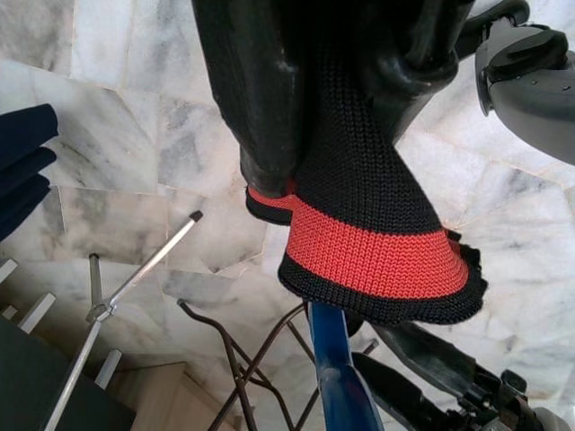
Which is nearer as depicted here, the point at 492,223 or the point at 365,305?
the point at 365,305

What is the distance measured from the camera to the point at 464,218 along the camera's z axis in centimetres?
95.6

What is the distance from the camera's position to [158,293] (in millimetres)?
1274

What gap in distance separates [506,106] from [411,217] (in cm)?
37.8

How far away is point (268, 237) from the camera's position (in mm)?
1064

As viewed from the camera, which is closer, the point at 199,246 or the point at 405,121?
the point at 405,121

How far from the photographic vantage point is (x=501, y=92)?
0.363 m

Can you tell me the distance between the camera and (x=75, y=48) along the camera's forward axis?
0.786m

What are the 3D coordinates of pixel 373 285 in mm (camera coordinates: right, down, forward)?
(15, 11, 64)

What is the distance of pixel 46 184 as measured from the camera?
0.835m

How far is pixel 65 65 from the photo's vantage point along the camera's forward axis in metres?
0.813

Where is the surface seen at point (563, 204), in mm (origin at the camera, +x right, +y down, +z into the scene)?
(711, -49, 899)

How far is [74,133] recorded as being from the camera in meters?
0.914

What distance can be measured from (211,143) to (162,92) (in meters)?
0.163

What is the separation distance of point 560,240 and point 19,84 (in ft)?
4.815

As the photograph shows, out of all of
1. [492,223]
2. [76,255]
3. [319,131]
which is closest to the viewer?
[319,131]

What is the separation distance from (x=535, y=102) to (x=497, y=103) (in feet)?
0.200

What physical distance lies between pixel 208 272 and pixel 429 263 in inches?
45.95

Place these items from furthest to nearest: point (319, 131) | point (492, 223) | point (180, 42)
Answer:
point (492, 223) > point (180, 42) > point (319, 131)

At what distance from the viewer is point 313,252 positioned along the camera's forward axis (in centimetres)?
6.8

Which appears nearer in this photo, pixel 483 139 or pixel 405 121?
pixel 405 121

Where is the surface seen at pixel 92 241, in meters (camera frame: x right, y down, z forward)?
(-0.637, 0.058, 1.144)

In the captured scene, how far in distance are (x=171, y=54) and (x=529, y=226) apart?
1.009m
